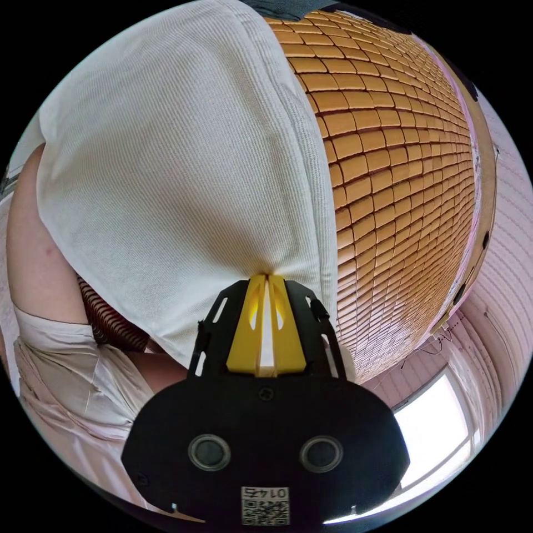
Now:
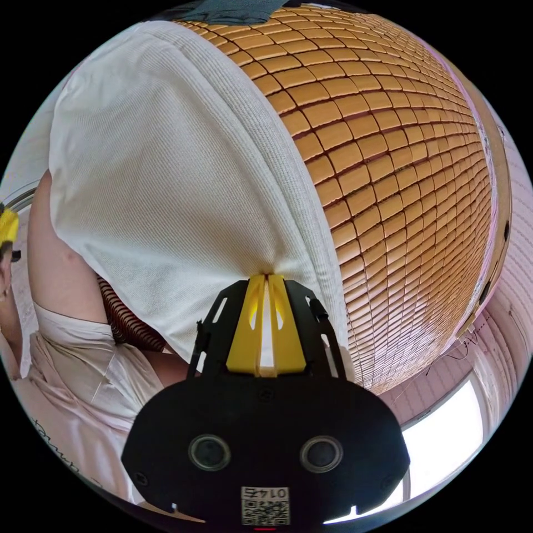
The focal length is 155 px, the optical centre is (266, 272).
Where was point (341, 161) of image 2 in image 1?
[349, 171]
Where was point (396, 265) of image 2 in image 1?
[382, 267]
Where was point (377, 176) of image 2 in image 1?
[377, 188]
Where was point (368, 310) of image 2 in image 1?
[354, 308]
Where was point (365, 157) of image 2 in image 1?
[370, 170]
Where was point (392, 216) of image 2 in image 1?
[385, 224]
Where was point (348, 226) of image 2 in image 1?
[347, 232]
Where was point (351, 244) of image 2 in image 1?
[347, 248]
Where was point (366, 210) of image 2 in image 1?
[364, 218]
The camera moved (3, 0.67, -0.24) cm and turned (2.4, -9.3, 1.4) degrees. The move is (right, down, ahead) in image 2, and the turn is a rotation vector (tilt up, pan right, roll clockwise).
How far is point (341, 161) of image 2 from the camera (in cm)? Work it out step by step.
In image 1: (349, 171)
Lens distortion: too large to triangulate
Depth ~ 11.6 cm
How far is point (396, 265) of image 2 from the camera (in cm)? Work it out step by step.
In image 1: (382, 267)
Lens distortion: too large to triangulate
Depth ~ 18.4 cm
